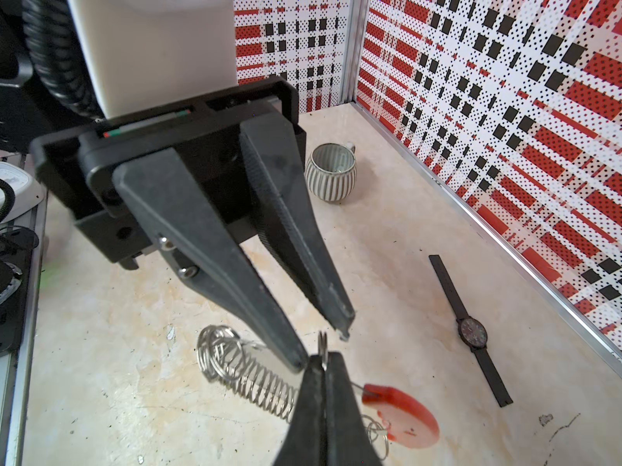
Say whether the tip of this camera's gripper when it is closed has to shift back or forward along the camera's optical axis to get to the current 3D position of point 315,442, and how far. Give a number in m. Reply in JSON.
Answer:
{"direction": "back", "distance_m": 0.035}

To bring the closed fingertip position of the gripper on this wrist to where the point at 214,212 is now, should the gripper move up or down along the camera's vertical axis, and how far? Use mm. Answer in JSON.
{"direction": "up", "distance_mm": 55}

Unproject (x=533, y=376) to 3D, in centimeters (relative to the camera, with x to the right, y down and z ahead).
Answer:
(31.3, 18.8, 35.3)

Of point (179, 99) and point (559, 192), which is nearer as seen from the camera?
point (179, 99)

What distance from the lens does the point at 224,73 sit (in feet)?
0.347

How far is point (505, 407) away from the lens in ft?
1.086

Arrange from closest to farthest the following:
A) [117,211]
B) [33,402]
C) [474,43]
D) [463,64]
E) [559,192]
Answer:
[117,211], [33,402], [559,192], [474,43], [463,64]

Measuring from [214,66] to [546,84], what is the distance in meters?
0.508

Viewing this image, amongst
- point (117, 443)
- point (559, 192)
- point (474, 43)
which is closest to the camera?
point (117, 443)

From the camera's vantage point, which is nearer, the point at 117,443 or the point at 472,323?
the point at 117,443

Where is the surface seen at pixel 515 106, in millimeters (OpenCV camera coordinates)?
(352, -204, 424)

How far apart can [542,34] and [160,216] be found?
547 millimetres

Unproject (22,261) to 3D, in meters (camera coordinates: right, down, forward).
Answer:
(-0.428, 0.039, 0.413)

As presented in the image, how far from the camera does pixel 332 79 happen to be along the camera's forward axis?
0.754m

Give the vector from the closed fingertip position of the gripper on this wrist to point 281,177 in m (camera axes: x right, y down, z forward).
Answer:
(-0.015, -0.068, 0.005)

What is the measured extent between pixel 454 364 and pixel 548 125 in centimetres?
37.9

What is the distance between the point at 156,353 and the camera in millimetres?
359

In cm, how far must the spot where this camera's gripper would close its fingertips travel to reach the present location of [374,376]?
29.7

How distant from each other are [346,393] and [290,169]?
74mm

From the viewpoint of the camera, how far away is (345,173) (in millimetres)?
468

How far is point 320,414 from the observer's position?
68 mm

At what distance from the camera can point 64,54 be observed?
8.6 centimetres

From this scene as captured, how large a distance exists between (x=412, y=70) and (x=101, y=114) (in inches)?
25.62

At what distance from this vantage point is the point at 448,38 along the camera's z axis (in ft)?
1.583

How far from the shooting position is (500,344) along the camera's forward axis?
0.376 m

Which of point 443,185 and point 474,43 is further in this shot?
point 443,185

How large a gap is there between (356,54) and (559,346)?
748 mm
